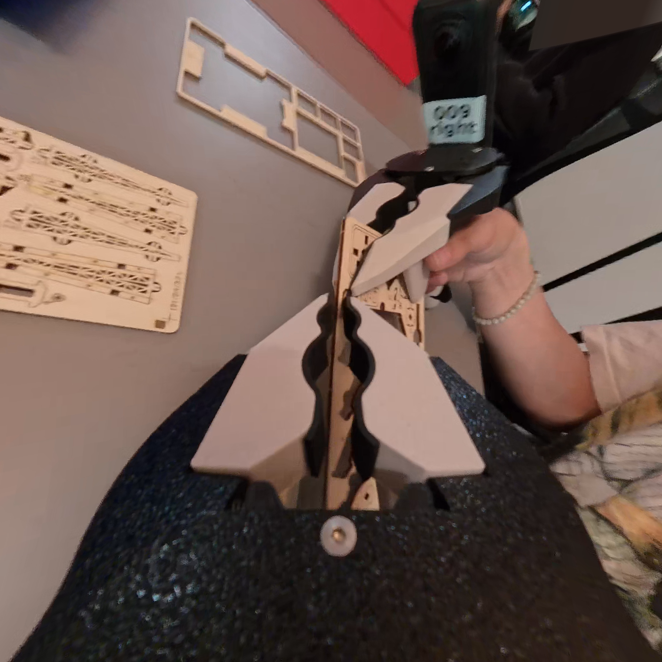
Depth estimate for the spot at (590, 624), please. 4.0 cm.
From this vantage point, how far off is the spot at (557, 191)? The spot at (557, 191) sits about 280.5 cm away.
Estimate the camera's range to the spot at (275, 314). I'd estimate 18.5 cm.
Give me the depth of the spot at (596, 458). Roughly 27.9 cm from the viewpoint.
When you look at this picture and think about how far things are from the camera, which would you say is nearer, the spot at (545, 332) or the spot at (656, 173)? The spot at (545, 332) is nearer the lens.
